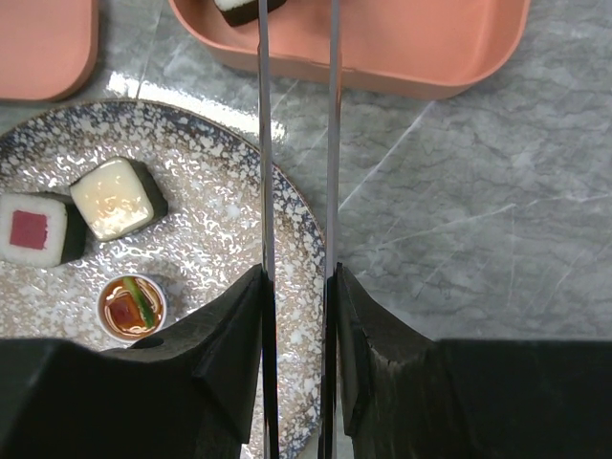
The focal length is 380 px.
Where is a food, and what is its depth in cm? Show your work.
Location: (118, 198)
Opposite edges: (84, 218), (152, 178)
Size in pixels = √((152 − 84)² + (218 − 178)²) = 79 px
Physical size ≈ 4.4 cm
Depth = focal length × physical size ÷ size in pixels = 380 × 4.4 ÷ 79 = 21.2 cm
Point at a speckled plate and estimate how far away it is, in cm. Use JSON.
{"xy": [205, 169], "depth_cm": 23.4}
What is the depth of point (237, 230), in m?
0.239
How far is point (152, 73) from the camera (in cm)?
23.9
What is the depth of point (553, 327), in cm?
24.9
